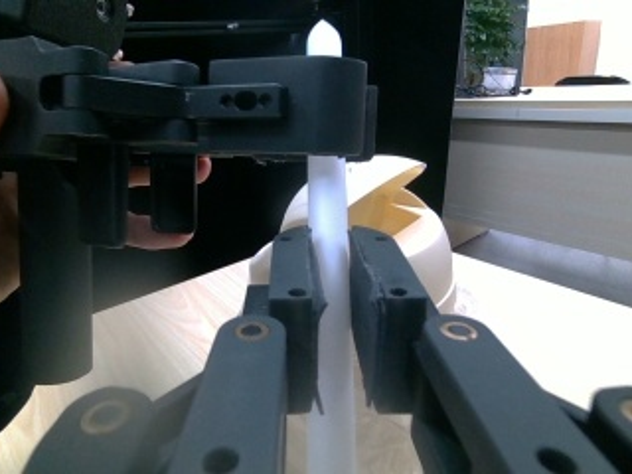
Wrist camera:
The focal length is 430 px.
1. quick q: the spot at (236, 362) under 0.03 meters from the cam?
no
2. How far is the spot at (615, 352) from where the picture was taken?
The spot at (615, 352) sits 39.7 centimeters from the camera.
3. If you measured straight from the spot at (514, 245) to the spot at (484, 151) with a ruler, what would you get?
The Euclidean distance from the spot at (514, 245) to the spot at (484, 151) measures 44.2 centimeters.
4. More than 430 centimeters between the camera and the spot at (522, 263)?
no
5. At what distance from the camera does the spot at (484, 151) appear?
The spot at (484, 151) is at a depth of 166.5 centimeters.
